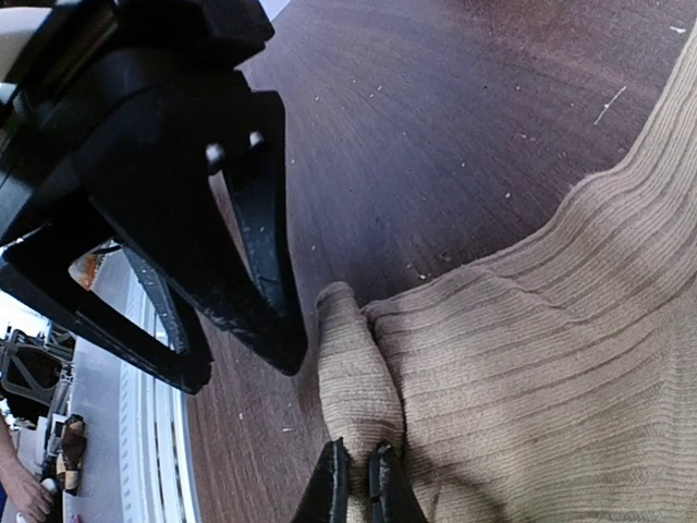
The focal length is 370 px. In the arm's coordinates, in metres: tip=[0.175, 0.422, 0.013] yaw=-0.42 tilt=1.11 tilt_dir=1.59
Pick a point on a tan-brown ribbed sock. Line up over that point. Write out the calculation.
Tan-brown ribbed sock: at (540, 365)
Where the gripper would land: (369, 456)
Offset right in the image ≈ 0.051 m
Offset up in the image ≈ 0.016 m
Image right, in the arm's axes = (cos(yaw), sin(yaw)) = (cos(-0.42), sin(-0.42)) = (0.913, -0.408)
Image up, in the arm's axes = (-sin(yaw), cos(yaw)) = (0.408, 0.913)
Move = offset right · image right + offset up · image up = 0.051 · (0.913, -0.408) + 0.016 · (0.408, 0.913) = (0.053, -0.006) m
New position = tip + move = (0.175, 0.422) + (0.053, -0.006) = (0.228, 0.416) m
Distance to move = √(0.053² + (-0.006)²) = 0.053 m
Lined up to begin with (within 0.02 m)? 0.053 ≥ 0.02, so no
